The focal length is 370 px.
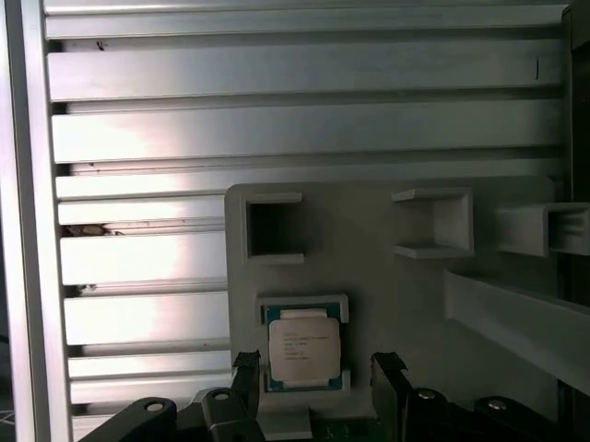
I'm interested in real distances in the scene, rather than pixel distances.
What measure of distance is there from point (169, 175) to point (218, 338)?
0.367ft

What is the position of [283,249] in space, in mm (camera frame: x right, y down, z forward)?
(-7, 15, 234)

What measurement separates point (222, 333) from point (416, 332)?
127mm

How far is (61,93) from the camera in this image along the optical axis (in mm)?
232

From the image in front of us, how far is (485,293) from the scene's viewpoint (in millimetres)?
194

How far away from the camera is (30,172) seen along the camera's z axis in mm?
234

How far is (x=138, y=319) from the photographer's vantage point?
0.239 metres

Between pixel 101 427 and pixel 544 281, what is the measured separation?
0.861 ft

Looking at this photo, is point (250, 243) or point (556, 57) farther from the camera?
point (556, 57)

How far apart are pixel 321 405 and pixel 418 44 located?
24.6cm

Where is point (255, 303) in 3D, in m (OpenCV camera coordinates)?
(-0.024, 0.048, 0.223)

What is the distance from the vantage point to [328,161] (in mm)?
240

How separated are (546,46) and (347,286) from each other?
0.207 m

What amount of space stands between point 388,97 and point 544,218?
0.387 feet

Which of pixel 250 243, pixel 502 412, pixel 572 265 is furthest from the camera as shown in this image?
pixel 572 265

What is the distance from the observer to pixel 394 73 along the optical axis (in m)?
0.238

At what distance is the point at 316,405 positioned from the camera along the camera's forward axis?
0.238m

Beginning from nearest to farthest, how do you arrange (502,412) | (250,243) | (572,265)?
(502,412) → (250,243) → (572,265)

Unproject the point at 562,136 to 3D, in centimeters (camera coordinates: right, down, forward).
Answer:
(17.9, -5.9, 24.0)

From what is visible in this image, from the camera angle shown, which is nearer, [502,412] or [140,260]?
[502,412]

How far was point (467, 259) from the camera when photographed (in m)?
0.238

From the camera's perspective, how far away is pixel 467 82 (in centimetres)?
23.9
